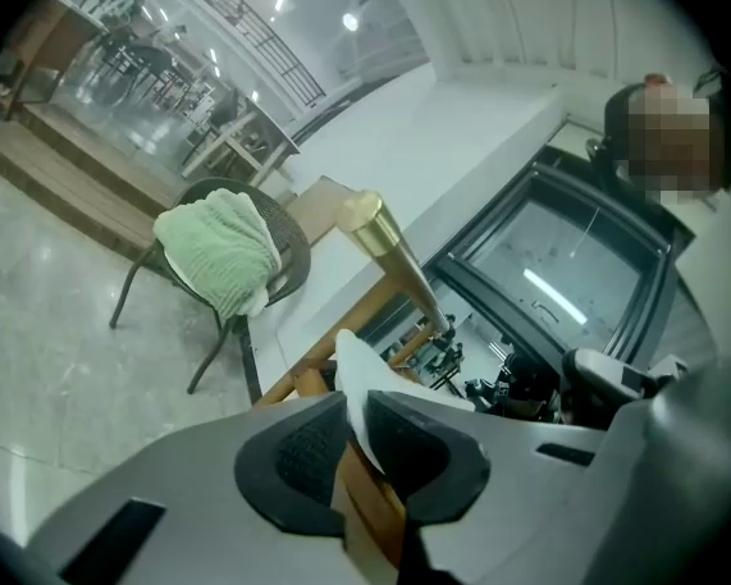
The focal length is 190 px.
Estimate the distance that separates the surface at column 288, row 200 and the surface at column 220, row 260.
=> ~1097 mm
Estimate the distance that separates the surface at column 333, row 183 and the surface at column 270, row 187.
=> ~603 mm
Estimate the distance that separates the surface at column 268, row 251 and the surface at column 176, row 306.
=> ~634 mm
